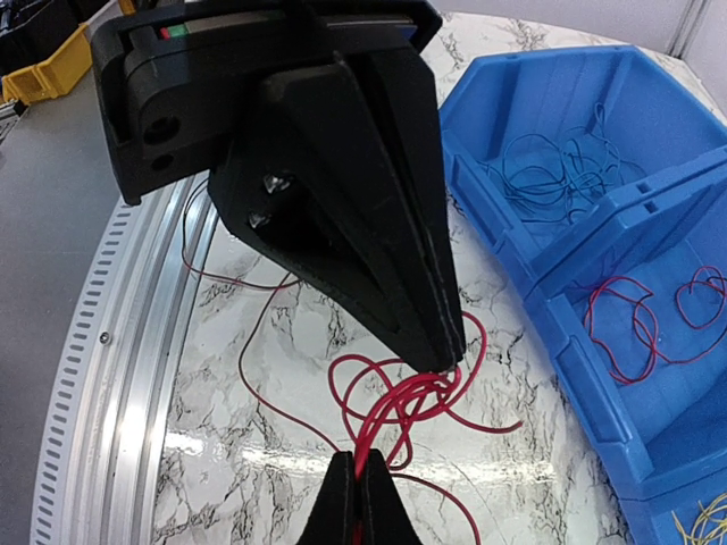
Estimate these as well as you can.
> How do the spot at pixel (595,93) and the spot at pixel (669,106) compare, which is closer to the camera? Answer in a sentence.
The spot at pixel (669,106) is nearer the lens.
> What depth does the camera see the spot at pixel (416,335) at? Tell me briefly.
Depth: 96 millimetres.
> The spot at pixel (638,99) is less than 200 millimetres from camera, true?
no
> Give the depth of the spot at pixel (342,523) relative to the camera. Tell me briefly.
About 62 millimetres from the camera.
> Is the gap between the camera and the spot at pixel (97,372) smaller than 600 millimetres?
yes
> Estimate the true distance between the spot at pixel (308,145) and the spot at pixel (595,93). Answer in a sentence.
The distance is about 370 millimetres.
